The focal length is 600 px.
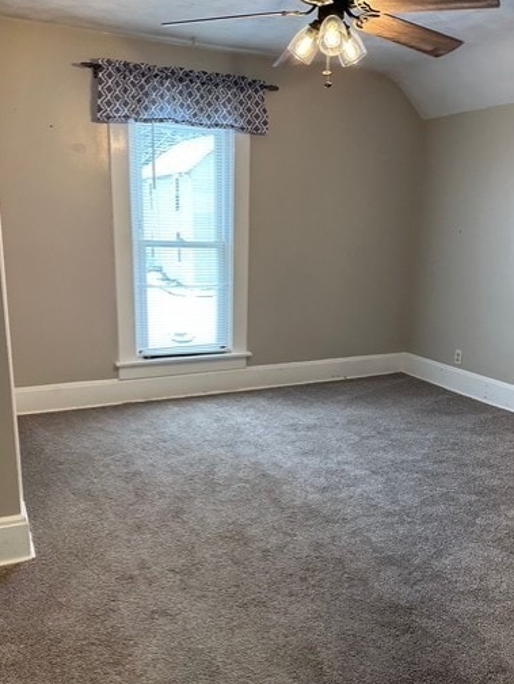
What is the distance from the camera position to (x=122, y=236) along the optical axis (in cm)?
414

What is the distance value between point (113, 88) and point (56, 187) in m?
0.71

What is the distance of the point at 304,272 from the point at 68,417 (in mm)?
2084

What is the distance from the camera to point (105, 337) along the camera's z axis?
13.8 ft

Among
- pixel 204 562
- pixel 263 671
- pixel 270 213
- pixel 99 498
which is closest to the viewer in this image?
pixel 263 671

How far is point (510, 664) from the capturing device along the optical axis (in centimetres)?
175

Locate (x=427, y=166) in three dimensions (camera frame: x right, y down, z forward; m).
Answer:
(1.42, -1.45, 5.02)

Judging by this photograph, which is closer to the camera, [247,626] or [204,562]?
[247,626]

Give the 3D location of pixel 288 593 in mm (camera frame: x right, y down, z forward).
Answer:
(111, 898, 2092)

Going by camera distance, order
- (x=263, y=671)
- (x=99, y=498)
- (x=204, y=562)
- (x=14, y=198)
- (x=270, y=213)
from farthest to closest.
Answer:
1. (x=270, y=213)
2. (x=14, y=198)
3. (x=99, y=498)
4. (x=204, y=562)
5. (x=263, y=671)

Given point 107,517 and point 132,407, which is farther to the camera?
point 132,407

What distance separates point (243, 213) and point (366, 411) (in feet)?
5.56

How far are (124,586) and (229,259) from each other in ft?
9.18

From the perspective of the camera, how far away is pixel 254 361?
15.5ft

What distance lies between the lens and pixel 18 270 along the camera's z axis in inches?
155

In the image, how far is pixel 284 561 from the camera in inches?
90.6

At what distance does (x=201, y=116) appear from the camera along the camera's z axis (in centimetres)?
414

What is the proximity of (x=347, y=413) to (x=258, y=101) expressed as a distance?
7.47 feet

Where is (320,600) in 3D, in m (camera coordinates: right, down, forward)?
(0.22, 0.91, 2.05)

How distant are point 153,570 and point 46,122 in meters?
2.90

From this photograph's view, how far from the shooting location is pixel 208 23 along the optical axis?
373cm

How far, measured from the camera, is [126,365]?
4272mm

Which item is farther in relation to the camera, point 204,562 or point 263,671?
point 204,562
